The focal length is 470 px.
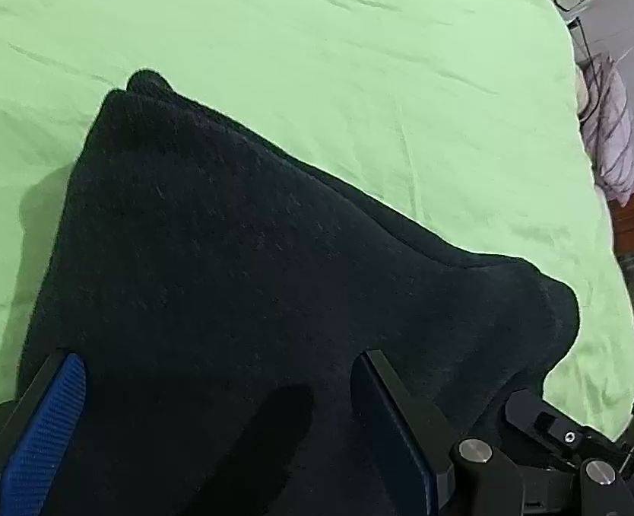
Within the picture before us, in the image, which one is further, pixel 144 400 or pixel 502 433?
pixel 502 433

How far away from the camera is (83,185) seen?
0.13 m

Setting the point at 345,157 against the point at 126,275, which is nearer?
the point at 126,275

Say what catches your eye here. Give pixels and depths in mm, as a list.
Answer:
- dark navy pants (228,332): 144 mm

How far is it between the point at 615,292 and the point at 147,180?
70.6 cm

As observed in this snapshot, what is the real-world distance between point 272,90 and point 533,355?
194mm

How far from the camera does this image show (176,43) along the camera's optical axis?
189 mm

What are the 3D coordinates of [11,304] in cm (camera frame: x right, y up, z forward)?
(-9.7, -1.6, 12.6)

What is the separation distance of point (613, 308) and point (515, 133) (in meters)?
0.34

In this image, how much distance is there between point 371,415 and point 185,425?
62 mm

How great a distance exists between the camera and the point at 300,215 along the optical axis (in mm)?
159

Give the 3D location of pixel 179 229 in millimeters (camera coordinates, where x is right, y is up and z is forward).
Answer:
(-41, 8, 135)

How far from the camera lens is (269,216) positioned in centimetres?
15.0

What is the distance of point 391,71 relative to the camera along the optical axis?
31.1 cm

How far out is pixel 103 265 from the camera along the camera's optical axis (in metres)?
0.13

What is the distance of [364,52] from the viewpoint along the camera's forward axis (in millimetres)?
295

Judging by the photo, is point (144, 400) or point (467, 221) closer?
point (144, 400)

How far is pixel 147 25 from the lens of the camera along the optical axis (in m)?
0.18
